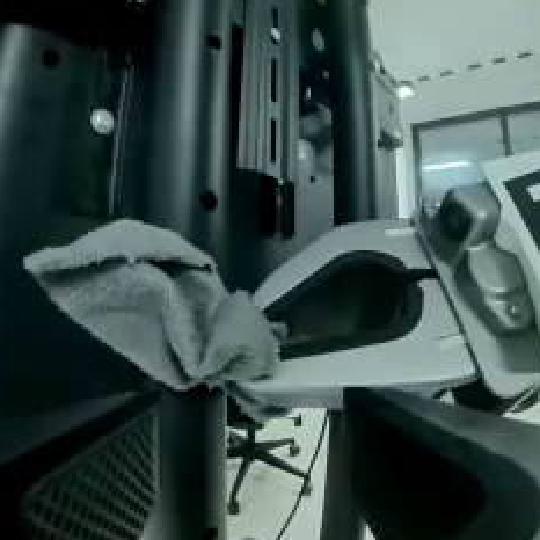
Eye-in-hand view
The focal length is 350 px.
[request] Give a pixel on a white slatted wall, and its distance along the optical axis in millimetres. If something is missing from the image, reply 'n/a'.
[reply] n/a
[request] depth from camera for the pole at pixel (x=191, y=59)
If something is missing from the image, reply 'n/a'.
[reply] 178mm
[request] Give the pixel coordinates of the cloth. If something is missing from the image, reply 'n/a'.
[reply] (x=151, y=295)
